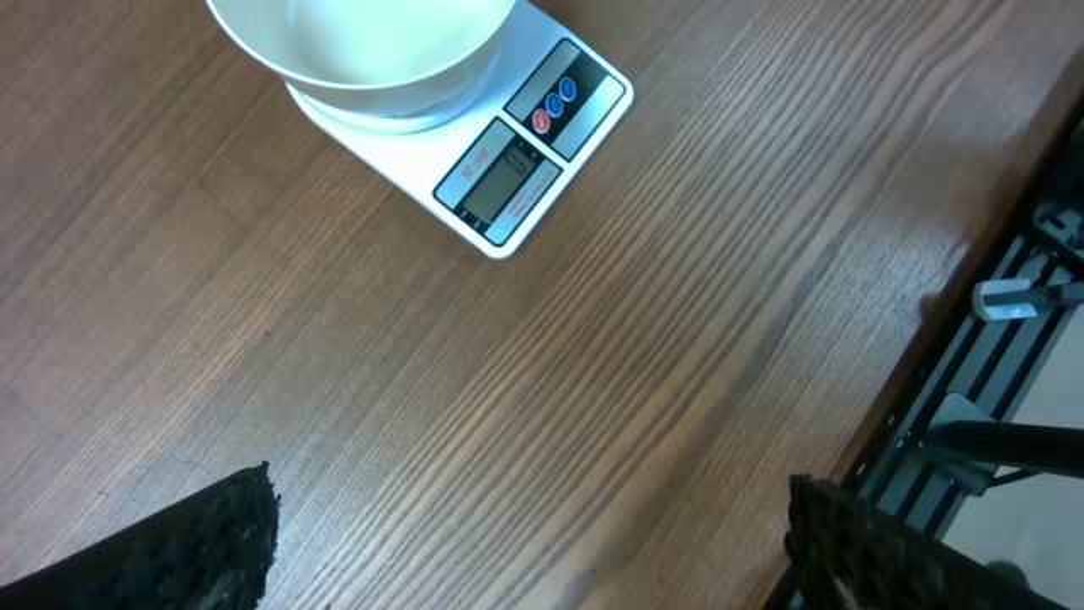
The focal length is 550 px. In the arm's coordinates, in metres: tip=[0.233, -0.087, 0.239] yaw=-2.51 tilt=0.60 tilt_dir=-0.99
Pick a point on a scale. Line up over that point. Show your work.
Scale: at (486, 155)
Going straight down, the gripper lands at: (528, 417)
Error right in the picture ~ -0.028 m
Error up in the picture ~ 0.163 m
Picture right, in the arm's axes = (cos(yaw), sin(yaw)) = (cos(-2.51), sin(-2.51)) = (-0.807, -0.590)
Picture up, in the arm's axes = (-sin(yaw), cos(yaw)) = (0.590, -0.807)
Move = error right * picture right + error up * picture up = -0.028 * (-0.807, -0.590) + 0.163 * (0.590, -0.807) = (0.119, -0.115) m
New position = tip + move = (0.233, -0.087) + (0.119, -0.115) = (0.352, -0.202) m
Length of the move = sqrt(0.119**2 + (-0.115)**2) = 0.165 m
Lined up already (within 0.02 m)? 0.165 >= 0.02, so no
